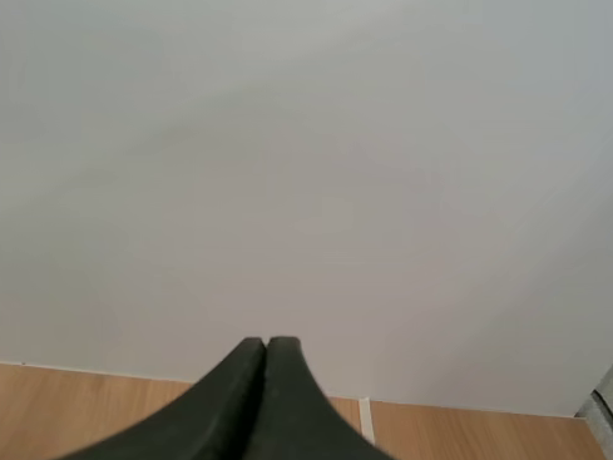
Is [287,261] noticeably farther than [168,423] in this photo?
Yes

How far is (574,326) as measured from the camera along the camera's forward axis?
0.486 m

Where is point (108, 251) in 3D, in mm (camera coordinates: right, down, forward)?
(-170, 18, 423)

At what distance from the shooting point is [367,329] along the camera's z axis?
1.576 feet

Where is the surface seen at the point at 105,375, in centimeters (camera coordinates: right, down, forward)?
(-20.6, 14.9, 50.6)

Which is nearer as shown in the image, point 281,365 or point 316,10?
point 281,365

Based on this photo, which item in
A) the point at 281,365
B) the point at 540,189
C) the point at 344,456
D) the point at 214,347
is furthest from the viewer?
the point at 214,347

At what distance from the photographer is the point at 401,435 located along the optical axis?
506 mm

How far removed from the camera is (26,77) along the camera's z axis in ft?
1.110

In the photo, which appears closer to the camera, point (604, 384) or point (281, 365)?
point (281, 365)

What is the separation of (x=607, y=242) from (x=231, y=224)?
0.337m

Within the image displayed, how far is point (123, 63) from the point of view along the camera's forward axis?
0.335 meters

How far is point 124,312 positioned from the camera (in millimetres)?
463

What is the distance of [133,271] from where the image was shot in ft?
1.428

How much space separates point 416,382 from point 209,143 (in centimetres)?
34.0

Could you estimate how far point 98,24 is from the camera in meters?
0.320

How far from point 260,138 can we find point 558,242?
280 mm

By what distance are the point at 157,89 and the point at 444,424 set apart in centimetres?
44.2

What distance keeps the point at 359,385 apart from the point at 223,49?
36.8 cm

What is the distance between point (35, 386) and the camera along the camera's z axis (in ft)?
1.578

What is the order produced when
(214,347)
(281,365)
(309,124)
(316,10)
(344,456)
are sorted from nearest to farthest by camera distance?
(344,456)
(281,365)
(316,10)
(309,124)
(214,347)

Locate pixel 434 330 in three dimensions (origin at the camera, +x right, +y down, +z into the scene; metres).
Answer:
(0.129, 0.101, 0.484)

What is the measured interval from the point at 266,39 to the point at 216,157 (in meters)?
0.097
